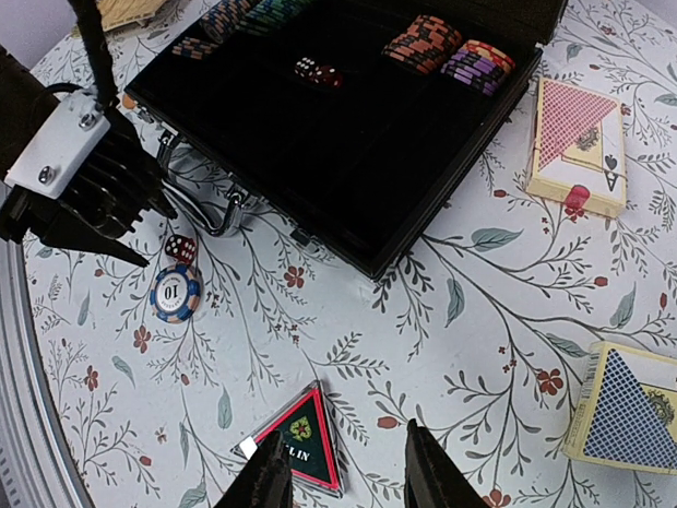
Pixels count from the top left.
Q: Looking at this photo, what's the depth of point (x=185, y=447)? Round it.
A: 8 inches
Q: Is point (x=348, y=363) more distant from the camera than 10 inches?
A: no
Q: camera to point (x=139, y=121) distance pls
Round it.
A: 12 inches
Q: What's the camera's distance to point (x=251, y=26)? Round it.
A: 11 inches
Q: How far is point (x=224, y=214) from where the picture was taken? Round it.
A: 10 inches
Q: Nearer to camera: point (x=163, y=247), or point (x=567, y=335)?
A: point (x=567, y=335)
